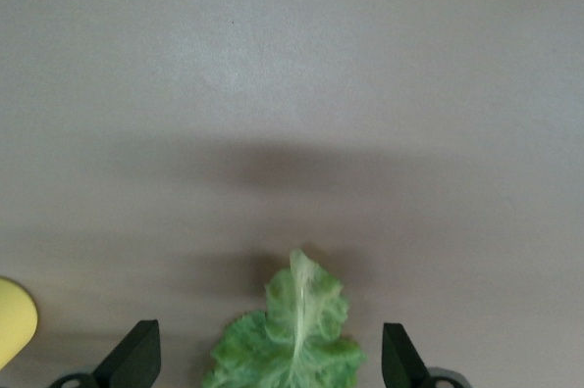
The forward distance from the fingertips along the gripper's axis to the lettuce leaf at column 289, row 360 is 0.110 m.
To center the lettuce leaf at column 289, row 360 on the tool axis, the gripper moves 0.004 m to the right and 0.077 m down.
